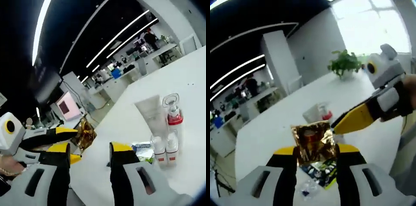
From where the picture was taken, the white tube at (152,115) is about seventeen centimetres away.
Of the gold sachet at (87,134) and point (151,117), the one nearer the lens is the gold sachet at (87,134).
In this image, the depth of point (46,133) is roughly sixteen centimetres.
Of the two, point (130,47) and point (55,30), the farther is point (130,47).
Comparing point (35,46) with point (128,93), the nearer to the camera is point (128,93).
As far as I can tell, point (135,108) is fifty-six centimetres from the camera.
